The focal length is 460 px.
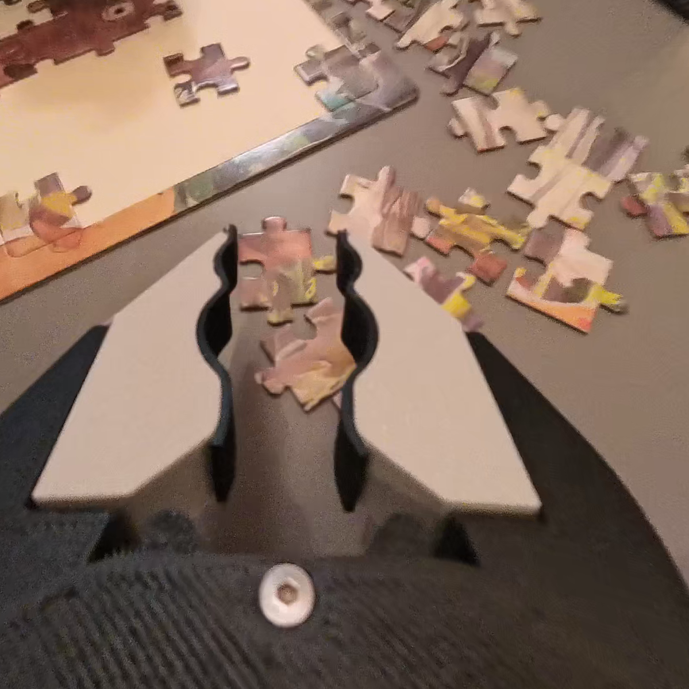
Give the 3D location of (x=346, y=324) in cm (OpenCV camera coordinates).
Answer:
(0.0, -0.6, 11.4)

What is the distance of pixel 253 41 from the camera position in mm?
216

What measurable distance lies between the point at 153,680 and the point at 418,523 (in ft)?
0.112

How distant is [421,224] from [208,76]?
0.423 feet

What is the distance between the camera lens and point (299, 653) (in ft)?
0.166

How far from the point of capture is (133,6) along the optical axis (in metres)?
0.216

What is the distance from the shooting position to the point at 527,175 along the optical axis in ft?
0.680

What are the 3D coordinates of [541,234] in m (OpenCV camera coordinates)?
(0.080, -0.049, 0.197)

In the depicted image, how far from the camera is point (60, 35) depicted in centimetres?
20.7

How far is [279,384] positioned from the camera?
0.171 m

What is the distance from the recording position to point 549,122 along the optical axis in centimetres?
21.4

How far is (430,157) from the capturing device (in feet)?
0.672

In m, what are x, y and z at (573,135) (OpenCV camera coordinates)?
(0.103, -0.098, 0.213)

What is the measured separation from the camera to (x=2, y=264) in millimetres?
172

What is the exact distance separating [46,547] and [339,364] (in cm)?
12.2
